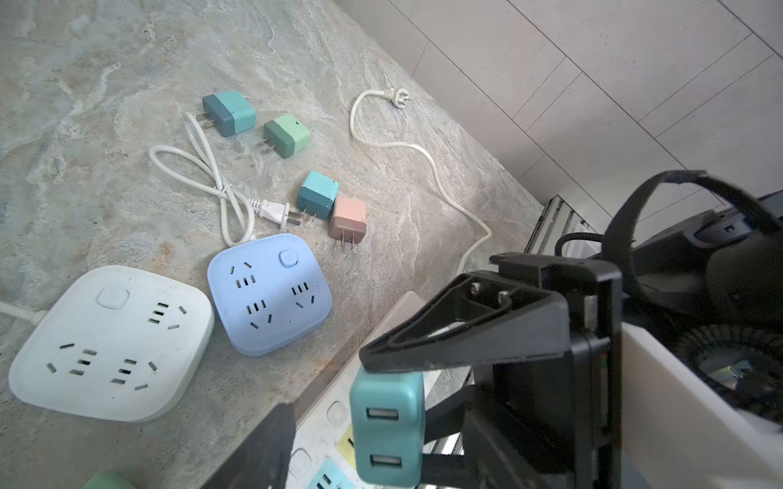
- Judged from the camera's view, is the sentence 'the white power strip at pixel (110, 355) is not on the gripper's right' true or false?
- true
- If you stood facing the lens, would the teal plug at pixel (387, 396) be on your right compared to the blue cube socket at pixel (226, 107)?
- no
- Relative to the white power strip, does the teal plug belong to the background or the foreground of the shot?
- the foreground
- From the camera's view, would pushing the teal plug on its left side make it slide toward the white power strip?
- no
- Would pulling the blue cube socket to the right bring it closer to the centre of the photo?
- yes
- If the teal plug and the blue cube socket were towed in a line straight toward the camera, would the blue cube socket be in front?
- no
